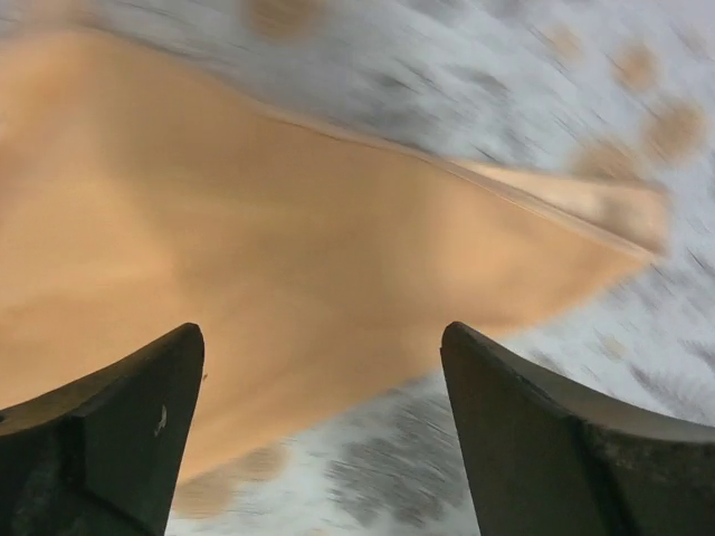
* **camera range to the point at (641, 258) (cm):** 26.6
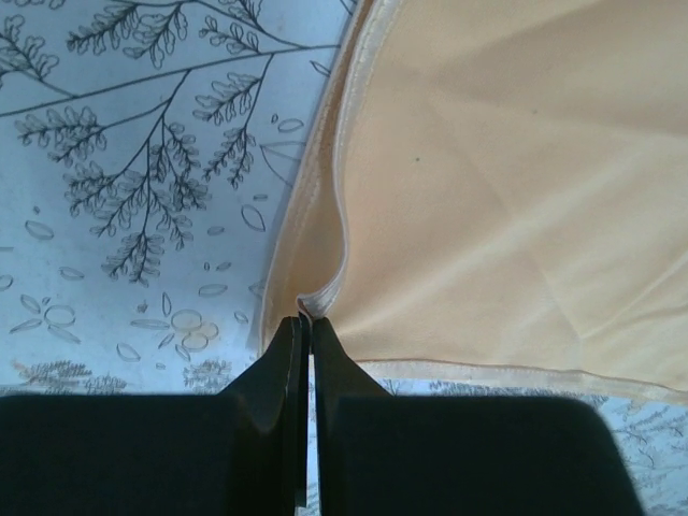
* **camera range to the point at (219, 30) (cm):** 10.4
